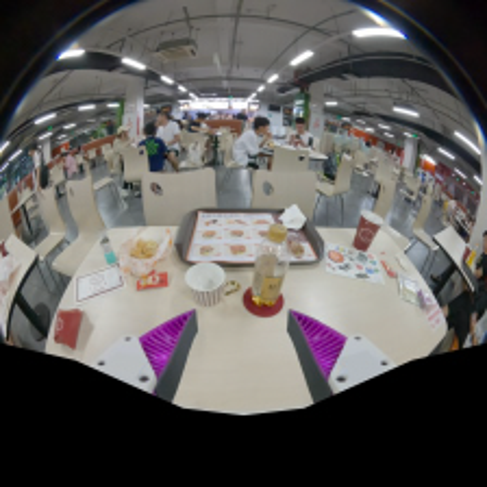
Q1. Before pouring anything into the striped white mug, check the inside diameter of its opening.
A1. 7 cm.

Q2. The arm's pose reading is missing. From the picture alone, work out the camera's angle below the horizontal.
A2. 37 degrees.

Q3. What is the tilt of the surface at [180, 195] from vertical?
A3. 16 degrees.

